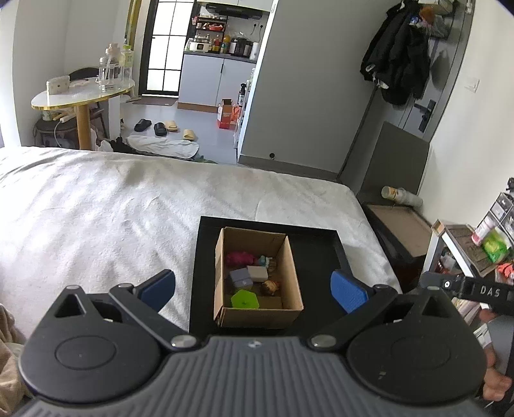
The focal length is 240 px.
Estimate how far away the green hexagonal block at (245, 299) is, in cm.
48.0
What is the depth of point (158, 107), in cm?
274.1
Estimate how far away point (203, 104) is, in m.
2.833
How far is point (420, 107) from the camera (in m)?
1.110
